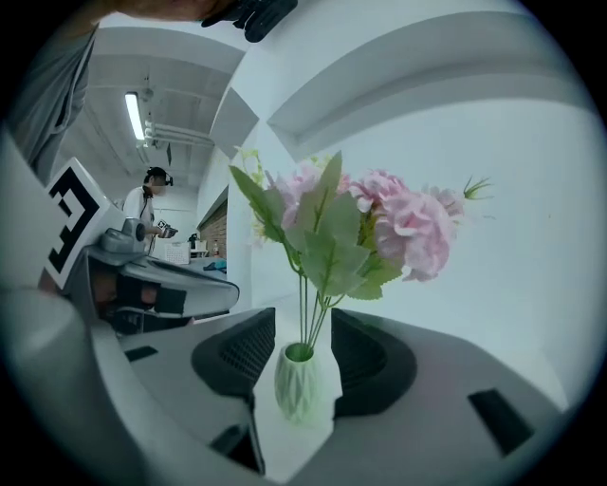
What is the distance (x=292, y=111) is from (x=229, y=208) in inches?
18.77

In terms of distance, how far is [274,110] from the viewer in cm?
40.3

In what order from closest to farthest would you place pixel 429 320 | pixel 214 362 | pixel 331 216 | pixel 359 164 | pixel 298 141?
1. pixel 214 362
2. pixel 331 216
3. pixel 429 320
4. pixel 359 164
5. pixel 298 141

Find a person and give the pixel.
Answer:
(138, 205)

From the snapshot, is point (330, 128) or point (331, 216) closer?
point (331, 216)

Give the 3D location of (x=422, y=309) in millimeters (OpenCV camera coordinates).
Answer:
(278, 163, 263)

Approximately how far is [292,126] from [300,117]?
0.184 feet

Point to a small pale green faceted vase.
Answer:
[302, 380]

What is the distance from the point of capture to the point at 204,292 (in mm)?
98

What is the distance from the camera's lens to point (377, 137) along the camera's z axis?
0.32 m

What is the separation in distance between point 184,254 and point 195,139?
2089 mm

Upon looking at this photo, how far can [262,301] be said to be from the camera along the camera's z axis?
1.475 feet

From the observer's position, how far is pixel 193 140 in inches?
67.30

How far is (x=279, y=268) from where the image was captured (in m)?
0.50

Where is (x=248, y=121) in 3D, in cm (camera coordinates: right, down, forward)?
(-22.7, -48.1, 45.1)

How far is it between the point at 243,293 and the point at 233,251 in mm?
179

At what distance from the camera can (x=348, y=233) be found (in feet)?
0.30

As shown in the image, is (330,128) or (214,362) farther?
(330,128)

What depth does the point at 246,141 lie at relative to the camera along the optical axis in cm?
50.9
